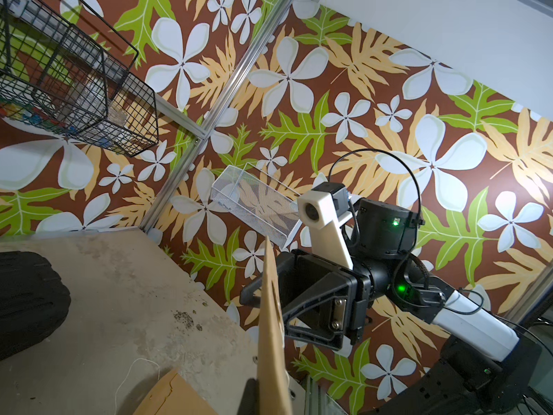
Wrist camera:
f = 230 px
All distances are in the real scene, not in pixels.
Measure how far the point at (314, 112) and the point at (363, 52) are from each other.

21.2 centimetres

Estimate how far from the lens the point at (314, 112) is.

71.9 centimetres

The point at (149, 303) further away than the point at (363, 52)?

nope

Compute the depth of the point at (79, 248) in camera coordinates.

50.9 centimetres

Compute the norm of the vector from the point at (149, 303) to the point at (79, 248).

20.0 centimetres

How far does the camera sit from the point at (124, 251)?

60.2 centimetres

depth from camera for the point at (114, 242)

60.5 centimetres

